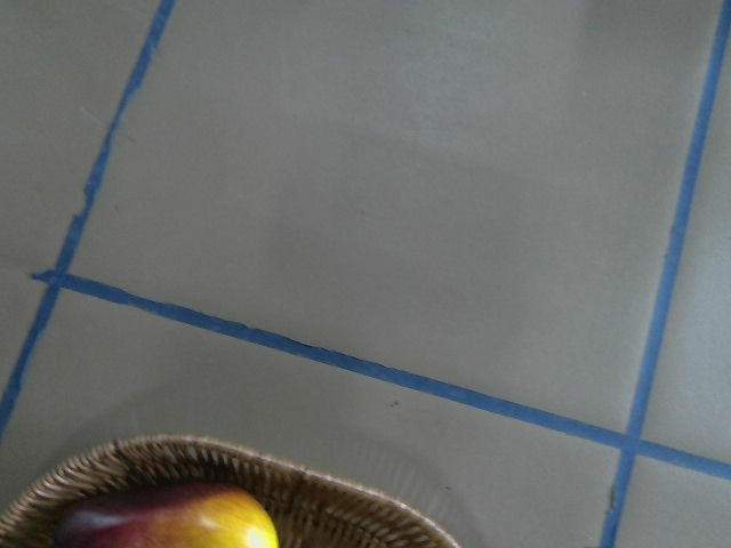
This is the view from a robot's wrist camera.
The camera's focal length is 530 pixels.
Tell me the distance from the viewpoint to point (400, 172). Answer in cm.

37.3 cm

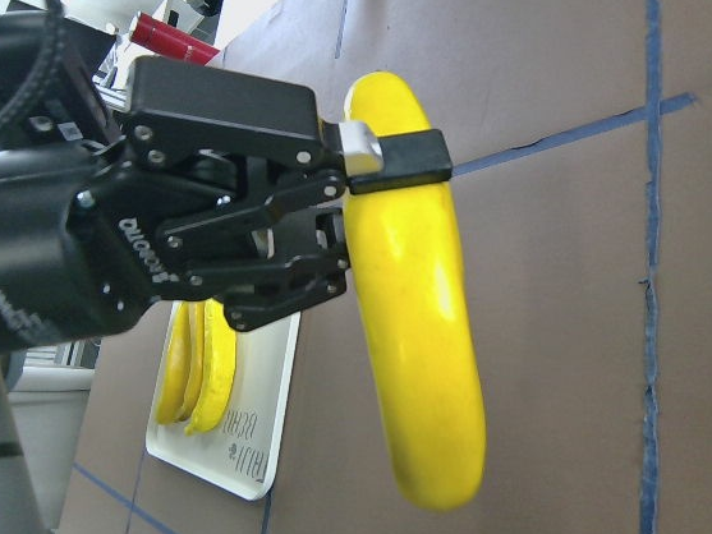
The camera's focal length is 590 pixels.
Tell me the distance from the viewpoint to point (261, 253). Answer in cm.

25.1 cm

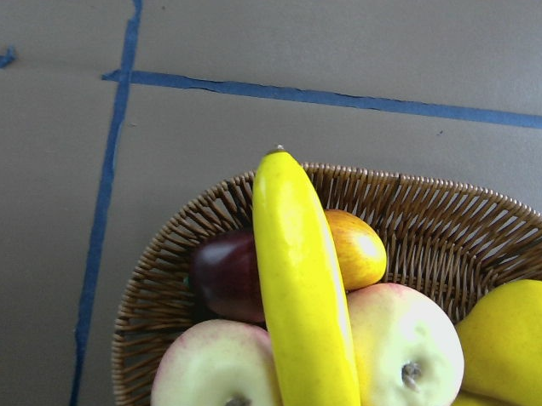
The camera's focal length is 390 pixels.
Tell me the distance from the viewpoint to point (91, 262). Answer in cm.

28.5 cm

